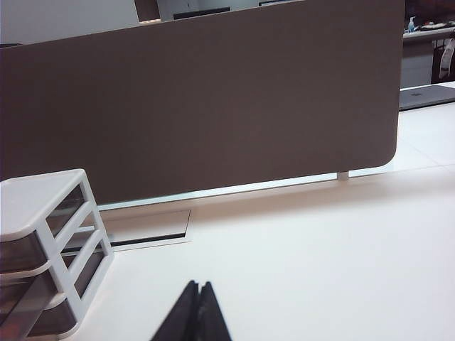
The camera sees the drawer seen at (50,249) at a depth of 14.8 inches.
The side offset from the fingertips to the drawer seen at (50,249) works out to 8.1 inches left.
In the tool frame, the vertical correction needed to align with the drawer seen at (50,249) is 7.6 inches down.
